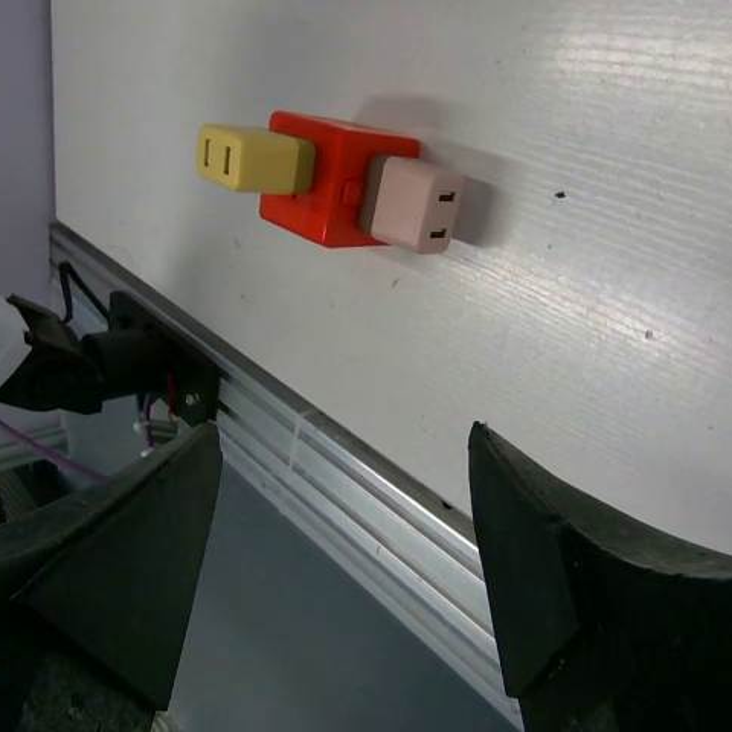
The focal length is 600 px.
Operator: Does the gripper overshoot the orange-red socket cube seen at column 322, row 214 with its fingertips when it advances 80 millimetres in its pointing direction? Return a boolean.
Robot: false
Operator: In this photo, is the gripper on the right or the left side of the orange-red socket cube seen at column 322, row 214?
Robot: right
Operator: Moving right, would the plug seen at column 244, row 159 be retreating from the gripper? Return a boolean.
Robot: false
